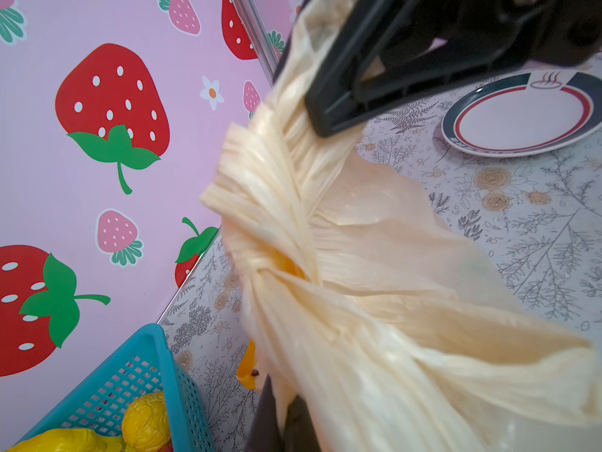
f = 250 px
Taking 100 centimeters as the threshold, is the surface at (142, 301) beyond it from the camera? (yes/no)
no

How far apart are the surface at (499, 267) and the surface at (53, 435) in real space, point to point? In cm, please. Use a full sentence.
Measured point to point, the surface at (499, 267) and the surface at (53, 435) are 50.6 centimeters apart.

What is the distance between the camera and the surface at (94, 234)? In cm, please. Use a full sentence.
Measured from the camera, the surface at (94, 234) is 39.5 centimeters away.

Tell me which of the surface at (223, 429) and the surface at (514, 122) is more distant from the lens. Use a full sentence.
Measured from the camera, the farther of the surface at (223, 429) and the surface at (514, 122) is the surface at (514, 122).

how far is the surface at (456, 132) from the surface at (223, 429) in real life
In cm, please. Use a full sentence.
The actual distance between the surface at (223, 429) and the surface at (456, 132) is close to 51.8 centimeters.

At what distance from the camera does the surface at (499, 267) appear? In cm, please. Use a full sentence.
Looking through the camera, the surface at (499, 267) is about 28.7 centimeters away.

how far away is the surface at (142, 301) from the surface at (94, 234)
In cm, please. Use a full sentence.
The vector from the surface at (94, 234) to the surface at (142, 301) has a length of 14.4 centimeters.

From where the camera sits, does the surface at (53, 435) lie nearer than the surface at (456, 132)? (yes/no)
yes

